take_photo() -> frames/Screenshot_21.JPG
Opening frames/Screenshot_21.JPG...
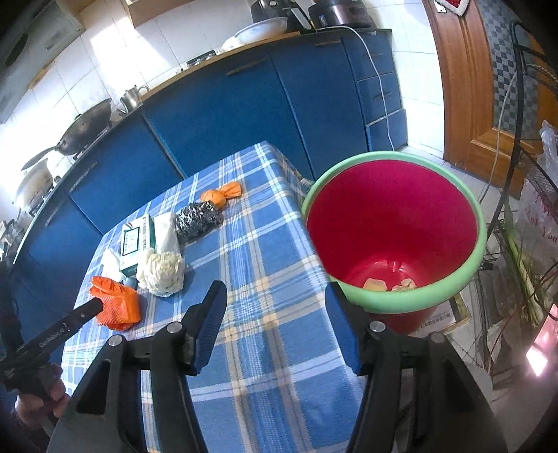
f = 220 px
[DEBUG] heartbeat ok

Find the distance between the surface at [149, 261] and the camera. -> 19.9 cm
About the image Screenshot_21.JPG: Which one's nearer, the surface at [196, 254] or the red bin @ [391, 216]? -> the surface at [196, 254]
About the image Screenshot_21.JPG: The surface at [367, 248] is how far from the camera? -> 42.3 cm
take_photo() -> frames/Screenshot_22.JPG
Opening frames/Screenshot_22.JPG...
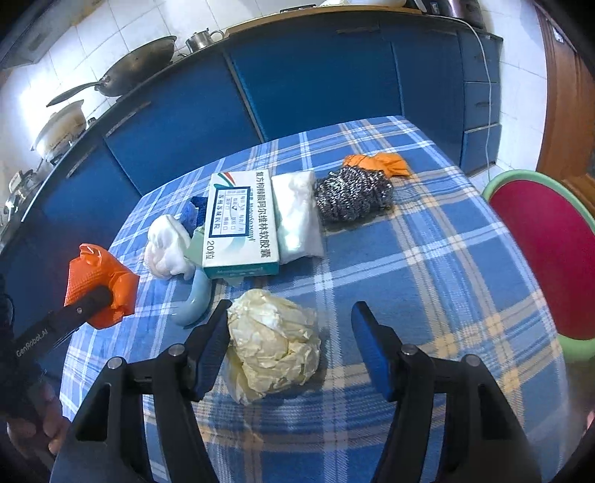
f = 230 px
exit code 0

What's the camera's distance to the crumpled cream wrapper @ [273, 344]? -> 9.7 cm
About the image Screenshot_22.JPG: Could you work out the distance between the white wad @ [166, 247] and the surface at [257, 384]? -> 15.9 cm
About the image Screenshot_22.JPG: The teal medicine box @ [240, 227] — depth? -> 15.2 cm
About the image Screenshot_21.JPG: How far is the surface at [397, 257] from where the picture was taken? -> 41.1 cm
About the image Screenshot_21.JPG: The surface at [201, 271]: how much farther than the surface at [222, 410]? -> 11.6 cm
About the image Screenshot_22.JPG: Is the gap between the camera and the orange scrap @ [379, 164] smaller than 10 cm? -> no
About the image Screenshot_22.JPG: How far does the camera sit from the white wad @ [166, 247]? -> 19.3 cm
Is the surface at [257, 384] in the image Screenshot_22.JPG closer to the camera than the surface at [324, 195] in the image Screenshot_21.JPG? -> yes
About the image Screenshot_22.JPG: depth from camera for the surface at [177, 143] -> 49.0 cm
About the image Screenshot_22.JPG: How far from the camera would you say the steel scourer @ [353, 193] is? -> 16.1 cm
